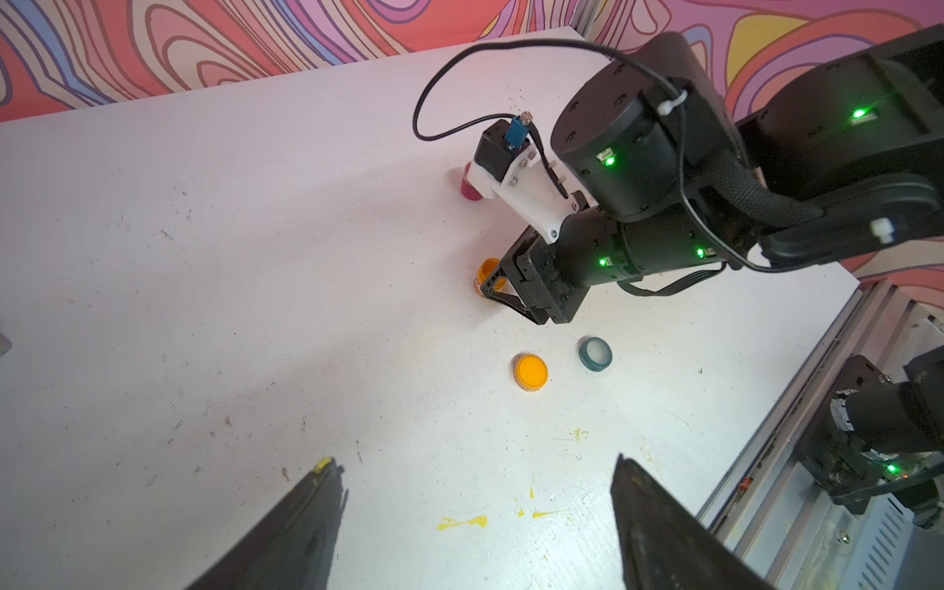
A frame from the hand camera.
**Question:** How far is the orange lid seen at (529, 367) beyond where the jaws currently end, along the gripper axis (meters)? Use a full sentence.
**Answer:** In the gripper's forward direction, the gap from the tips to the orange lid seen at (529, 367) measures 0.201 m.

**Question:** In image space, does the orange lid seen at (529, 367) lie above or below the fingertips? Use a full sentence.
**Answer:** In the frame, the orange lid seen at (529, 367) is above the fingertips.

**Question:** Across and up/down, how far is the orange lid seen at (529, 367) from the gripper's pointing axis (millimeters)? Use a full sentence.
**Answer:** To line the gripper up with the orange lid seen at (529, 367) in its own frame, it should move 56 mm to the right and 128 mm down.

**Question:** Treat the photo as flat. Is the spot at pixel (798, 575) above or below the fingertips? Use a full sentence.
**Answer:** The spot at pixel (798, 575) appears below the fingertips in the photo.

